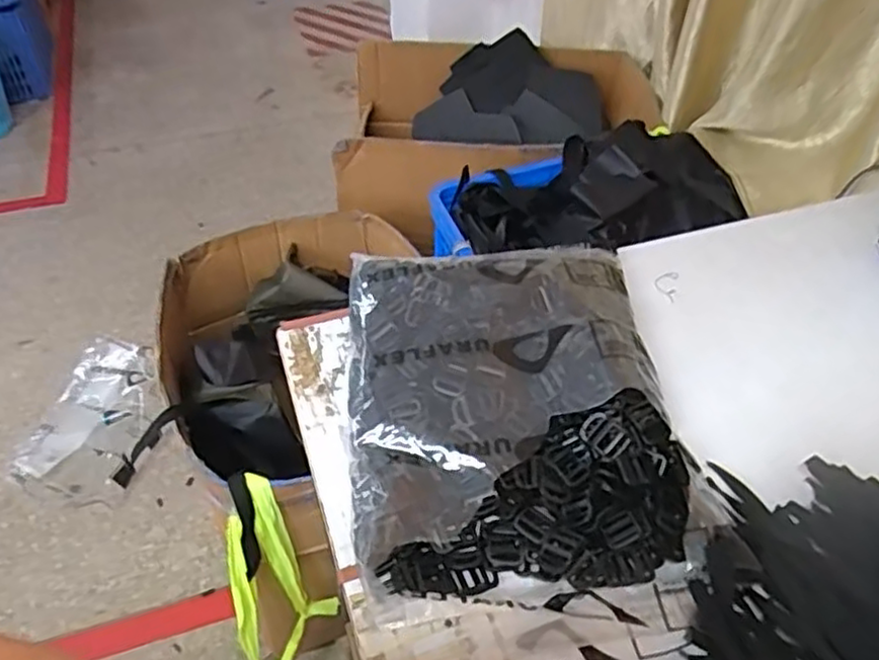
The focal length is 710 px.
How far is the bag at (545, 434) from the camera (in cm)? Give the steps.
Edge pixels: (528, 251), (530, 610)
Real size ≈ 29.7 cm
Apparent size = √((530 − 528)² + (610 − 251)²) = 359 px
Distance = focal length × real size / apparent size = 710 × 29.7 / 359 = 58.7 cm
